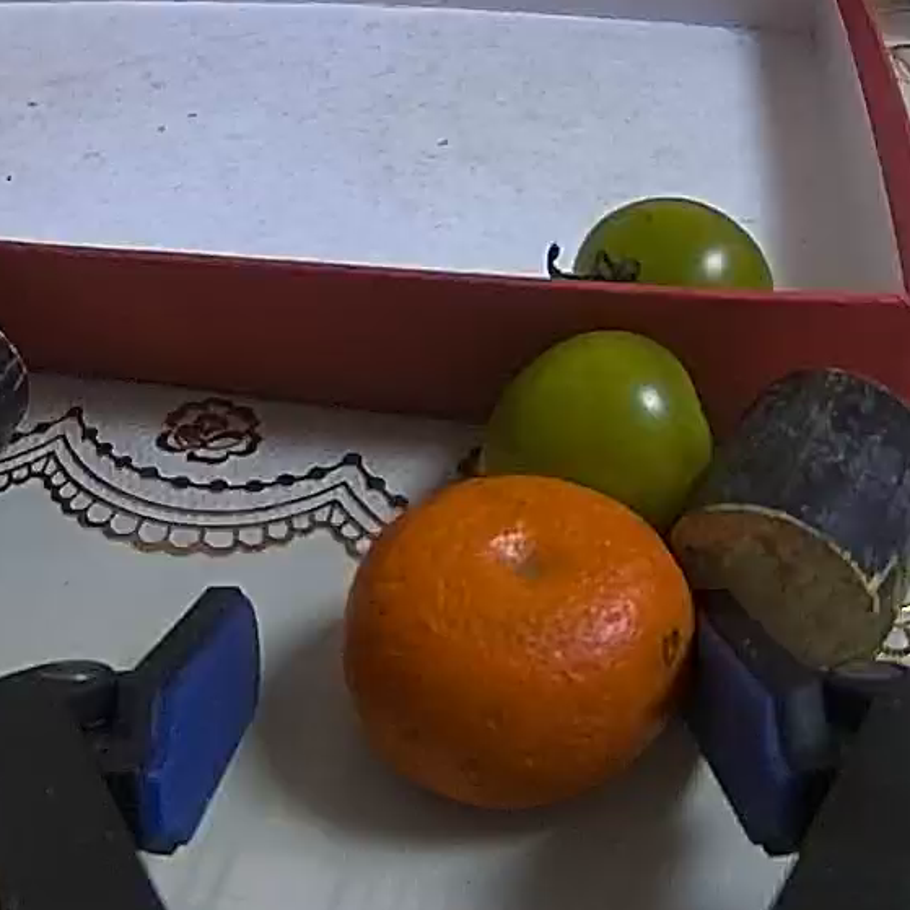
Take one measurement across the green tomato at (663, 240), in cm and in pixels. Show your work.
True span: about 3.0 cm
Opposite edges: (585, 236), (759, 247)
Span in the image = sqrt((759 - 585)^2 + (247 - 236)^2) = 174 px
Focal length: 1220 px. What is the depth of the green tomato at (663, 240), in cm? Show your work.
Depth = focal length * true span / span in the image = 1220 * 3.0 / 174 = 21.0 cm
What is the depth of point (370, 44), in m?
0.340
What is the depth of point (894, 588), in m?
0.150
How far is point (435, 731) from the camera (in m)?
0.138
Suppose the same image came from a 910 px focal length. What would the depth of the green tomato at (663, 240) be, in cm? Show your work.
Depth = focal length * true span / span in the image = 910 * 3.0 / 174 = 15.7 cm
